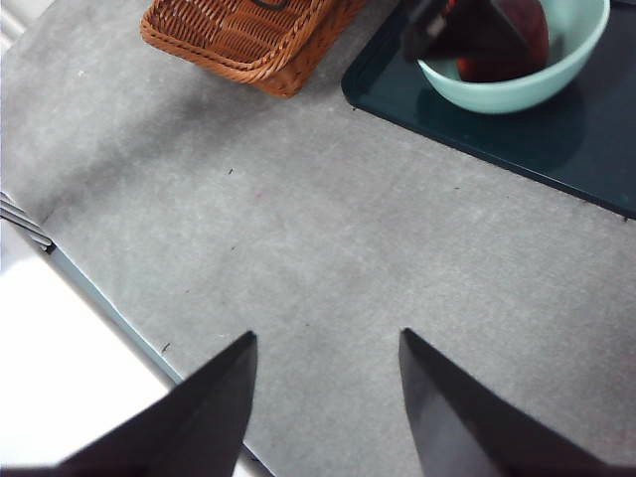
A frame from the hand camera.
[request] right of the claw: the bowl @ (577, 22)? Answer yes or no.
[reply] yes
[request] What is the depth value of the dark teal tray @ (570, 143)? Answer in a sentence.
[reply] The distance between the lens and the dark teal tray @ (570, 143) is 30.0 centimetres.
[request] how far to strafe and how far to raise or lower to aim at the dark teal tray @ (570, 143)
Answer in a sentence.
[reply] To center the dark teal tray @ (570, 143) on the tool axis, the gripper moves 16.2 centimetres to the right and 2.2 centimetres up.
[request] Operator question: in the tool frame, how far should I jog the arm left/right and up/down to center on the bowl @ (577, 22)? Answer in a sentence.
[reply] The sideways and vertical offset from the gripper's axis to the bowl @ (577, 22) is 16.7 centimetres to the right and 9.8 centimetres up.
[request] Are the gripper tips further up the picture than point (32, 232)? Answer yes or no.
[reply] No.
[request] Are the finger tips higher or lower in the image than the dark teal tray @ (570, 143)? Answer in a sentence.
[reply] The finger tips are lower in the image.
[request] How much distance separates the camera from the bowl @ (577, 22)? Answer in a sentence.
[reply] Relative to the camera, the bowl @ (577, 22) sits at a depth of 29.9 centimetres.
